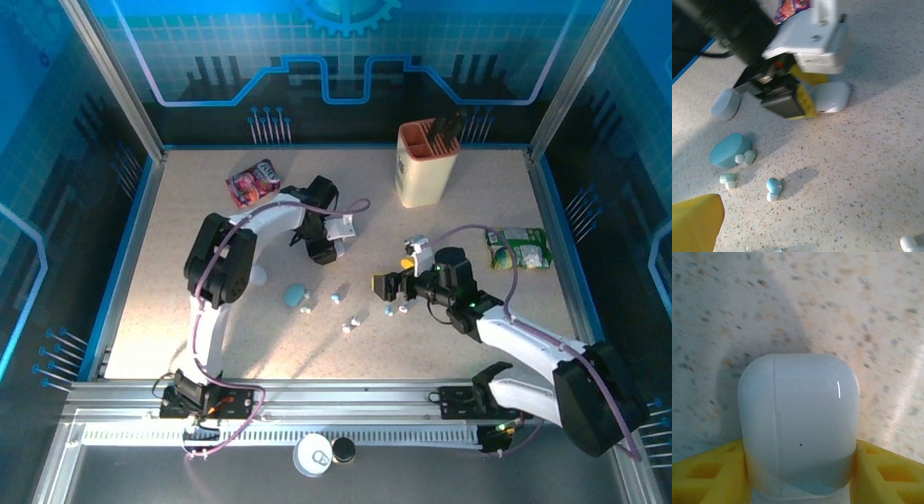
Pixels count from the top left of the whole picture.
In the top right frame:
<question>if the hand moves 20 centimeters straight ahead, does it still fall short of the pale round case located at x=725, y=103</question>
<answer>yes</answer>
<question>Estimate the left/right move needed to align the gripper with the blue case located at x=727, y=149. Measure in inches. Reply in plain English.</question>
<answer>Measured sideways from the fingers, the position of the blue case located at x=727, y=149 is 5.2 inches to the left.</answer>
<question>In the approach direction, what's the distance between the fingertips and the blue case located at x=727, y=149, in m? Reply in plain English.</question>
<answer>The blue case located at x=727, y=149 lies ahead of the gripper tips, along the gripper axis, by 0.172 meters.</answer>
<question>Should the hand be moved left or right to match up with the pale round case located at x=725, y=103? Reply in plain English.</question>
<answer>To line up with the pale round case located at x=725, y=103, the gripper must shift left.</answer>
